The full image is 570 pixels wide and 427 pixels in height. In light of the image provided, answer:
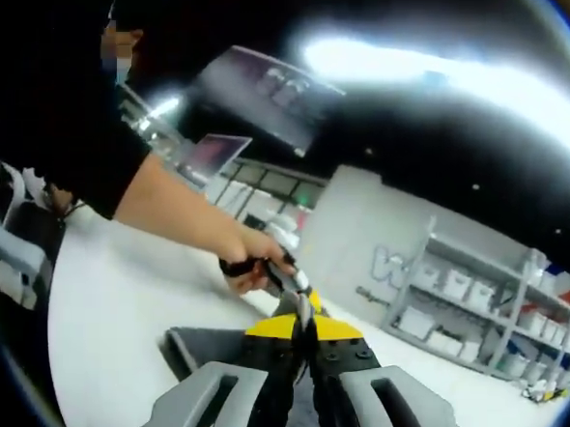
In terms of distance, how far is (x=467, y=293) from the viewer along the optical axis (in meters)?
1.368

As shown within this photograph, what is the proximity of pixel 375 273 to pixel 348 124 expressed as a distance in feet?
7.102

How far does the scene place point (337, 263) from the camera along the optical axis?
2777mm

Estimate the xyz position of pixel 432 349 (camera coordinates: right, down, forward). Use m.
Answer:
(1.573, 1.467, 1.416)

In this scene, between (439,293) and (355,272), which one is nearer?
(439,293)

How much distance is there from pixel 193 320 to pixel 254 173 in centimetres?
513.9

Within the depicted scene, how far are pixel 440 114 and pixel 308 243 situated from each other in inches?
97.81

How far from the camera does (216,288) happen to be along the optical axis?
0.361 meters

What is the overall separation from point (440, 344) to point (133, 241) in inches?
105.46

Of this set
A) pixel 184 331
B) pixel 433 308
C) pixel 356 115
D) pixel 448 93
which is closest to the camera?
pixel 184 331

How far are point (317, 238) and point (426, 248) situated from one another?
1.574m

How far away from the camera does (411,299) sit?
2104 mm

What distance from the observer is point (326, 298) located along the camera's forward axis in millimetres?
2629

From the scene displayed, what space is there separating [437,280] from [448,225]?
104.4cm

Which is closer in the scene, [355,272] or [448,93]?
[448,93]

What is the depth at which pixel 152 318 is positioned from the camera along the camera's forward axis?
0.500 ft

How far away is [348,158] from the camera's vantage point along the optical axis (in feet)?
10.926

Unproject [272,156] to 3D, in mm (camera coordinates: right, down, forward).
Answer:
(-307, -1396, 4943)

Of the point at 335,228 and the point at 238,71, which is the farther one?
the point at 335,228

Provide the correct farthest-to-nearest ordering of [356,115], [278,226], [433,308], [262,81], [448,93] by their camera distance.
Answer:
[356,115], [433,308], [448,93], [262,81], [278,226]

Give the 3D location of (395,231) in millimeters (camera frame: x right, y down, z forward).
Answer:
(1574, 246, 2622)

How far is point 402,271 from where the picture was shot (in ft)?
7.687

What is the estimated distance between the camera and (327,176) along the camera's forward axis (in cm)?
397.4
